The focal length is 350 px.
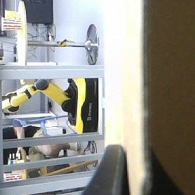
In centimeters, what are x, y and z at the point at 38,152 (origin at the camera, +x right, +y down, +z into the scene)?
(-62.5, 58.4, 380.5)

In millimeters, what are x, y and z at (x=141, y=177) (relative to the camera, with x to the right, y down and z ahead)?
(12, 22, 94)

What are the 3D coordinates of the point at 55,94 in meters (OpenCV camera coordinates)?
(-0.444, -0.028, 3.706)

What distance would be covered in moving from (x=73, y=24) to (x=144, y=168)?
4.747m

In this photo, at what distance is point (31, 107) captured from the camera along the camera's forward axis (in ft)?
18.873

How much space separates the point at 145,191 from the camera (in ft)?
0.285

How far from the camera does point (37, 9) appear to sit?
5.920 metres

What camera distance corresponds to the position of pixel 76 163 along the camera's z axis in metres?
3.418

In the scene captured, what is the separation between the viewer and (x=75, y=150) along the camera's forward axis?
157.51 inches

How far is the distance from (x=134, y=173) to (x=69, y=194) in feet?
7.148

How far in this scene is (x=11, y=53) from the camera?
5.776m

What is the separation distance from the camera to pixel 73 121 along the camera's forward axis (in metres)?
3.796

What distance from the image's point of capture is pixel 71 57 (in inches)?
188.45

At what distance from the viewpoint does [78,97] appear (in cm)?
363.7
